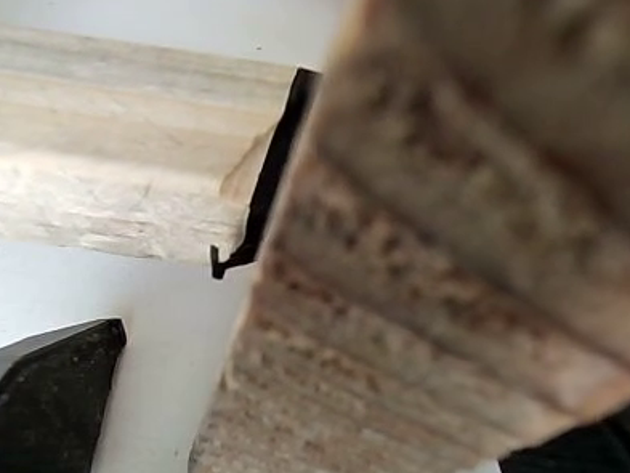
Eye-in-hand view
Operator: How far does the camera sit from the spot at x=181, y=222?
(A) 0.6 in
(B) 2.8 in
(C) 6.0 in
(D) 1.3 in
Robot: B
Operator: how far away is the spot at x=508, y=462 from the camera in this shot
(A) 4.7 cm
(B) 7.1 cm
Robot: B
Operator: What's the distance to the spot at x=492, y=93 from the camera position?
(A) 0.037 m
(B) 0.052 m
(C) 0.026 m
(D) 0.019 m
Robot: A
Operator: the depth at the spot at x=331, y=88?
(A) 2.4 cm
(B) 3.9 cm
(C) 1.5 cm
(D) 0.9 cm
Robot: B
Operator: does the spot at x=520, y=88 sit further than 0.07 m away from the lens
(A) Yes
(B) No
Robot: B
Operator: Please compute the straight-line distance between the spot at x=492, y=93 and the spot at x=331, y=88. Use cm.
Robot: 1.1 cm
